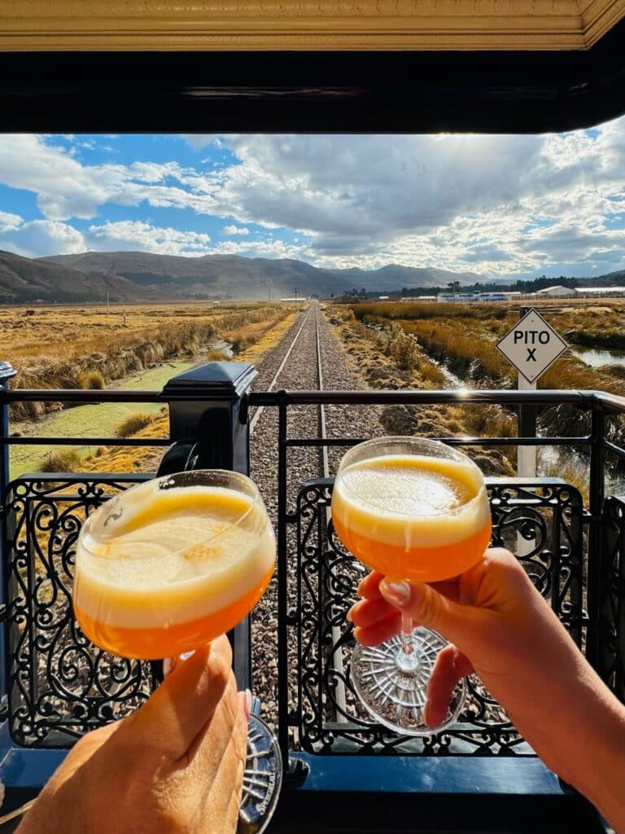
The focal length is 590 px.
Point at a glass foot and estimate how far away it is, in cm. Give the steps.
Position in the image: (402, 683)
Opposite edges: (356, 643), (448, 726)
Size in the image = √((448 - 356)² + (726 - 643)²) = 124 px
Real size ≈ 8.3 cm
Depth = focal length × real size / size in the image = 590 × 8.3 / 124 = 39.5 cm
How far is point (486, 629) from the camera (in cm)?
24.1
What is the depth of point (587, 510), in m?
0.493
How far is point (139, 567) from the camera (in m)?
0.238
